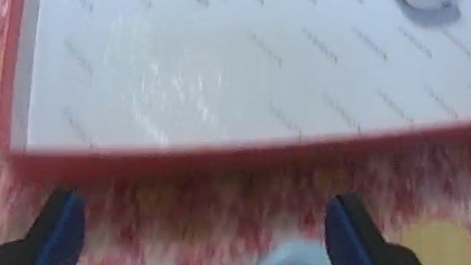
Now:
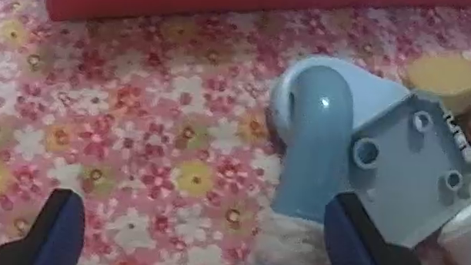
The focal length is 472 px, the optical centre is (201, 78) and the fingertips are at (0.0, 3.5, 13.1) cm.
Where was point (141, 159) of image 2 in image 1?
out of view
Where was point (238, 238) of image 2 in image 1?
out of view
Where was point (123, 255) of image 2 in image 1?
out of view
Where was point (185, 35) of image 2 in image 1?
[162, 205]
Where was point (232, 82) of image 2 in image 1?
[208, 262]
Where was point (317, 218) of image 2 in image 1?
out of view
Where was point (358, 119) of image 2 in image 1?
out of view
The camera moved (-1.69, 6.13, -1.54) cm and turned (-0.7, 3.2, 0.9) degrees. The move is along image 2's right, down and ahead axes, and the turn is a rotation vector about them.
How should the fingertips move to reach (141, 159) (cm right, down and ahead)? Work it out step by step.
In image 1: out of view, so can't triangulate
Depth by eye ~ 15.4 cm
Right of the camera = (x - centre x) * depth / focal length = (141 - 201) * 15.4 / 472 = -2.0 cm
Down from the camera = (y - centre y) * depth / focal length = (159 - 78) * 15.4 / 472 = 2.6 cm
From the fingertips = (right, down, depth) - fingertips = (-2.0, 2.6, 15.4) - (0.0, 3.5, 13.1) = (-2.0, -0.9, 2.3) cm
Between the fingers? no
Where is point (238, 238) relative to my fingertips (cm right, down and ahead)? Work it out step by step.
In image 1: out of view, so can't triangulate
Depth by eye ~ 14.2 cm
Right of the camera ~ 1.2 cm
Down from the camera ~ 5.0 cm
From the fingertips = (right, down, depth) - fingertips = (1.2, 5.0, 14.2) - (0.0, 3.5, 13.1) = (1.2, 1.5, 1.1) cm
Between the fingers? maybe
